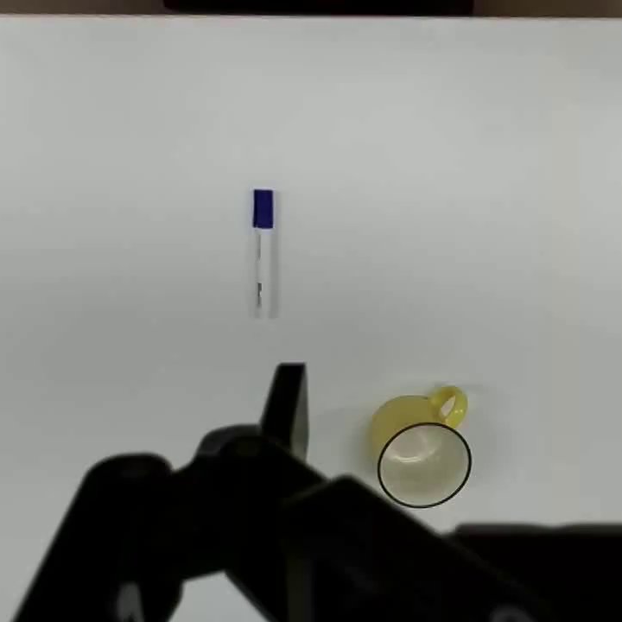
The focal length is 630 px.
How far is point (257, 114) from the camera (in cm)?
60.4
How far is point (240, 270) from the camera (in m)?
0.643
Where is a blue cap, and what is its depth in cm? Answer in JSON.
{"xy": [264, 195], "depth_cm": 62.0}
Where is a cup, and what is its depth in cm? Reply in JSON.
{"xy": [417, 443], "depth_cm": 70.2}
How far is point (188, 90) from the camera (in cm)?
59.0
